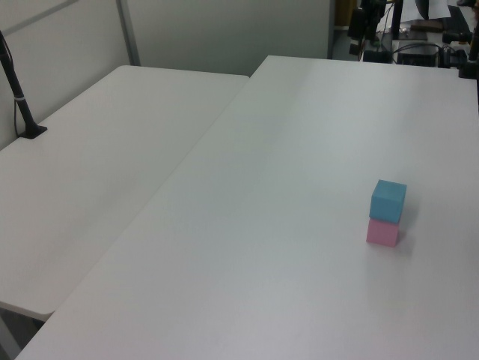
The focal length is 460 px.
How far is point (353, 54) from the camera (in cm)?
98.5
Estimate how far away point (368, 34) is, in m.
1.04
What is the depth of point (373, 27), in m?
1.02
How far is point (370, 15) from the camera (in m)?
0.94
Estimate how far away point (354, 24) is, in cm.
92.4
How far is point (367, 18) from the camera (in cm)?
94.4
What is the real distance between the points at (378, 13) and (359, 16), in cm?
9.1
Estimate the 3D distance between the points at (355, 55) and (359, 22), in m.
0.08
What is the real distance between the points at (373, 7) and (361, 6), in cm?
3.1
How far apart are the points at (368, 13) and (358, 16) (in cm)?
3.4
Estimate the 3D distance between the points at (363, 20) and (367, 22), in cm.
3.4
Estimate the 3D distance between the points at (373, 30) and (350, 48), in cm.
10.1
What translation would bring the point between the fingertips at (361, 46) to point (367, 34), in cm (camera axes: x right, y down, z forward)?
2.0, -3.2, 2.3
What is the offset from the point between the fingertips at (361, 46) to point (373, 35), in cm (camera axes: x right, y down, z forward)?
3.2, -2.9, 1.7
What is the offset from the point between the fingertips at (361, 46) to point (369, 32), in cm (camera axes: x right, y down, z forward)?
2.2, -3.6, 1.9
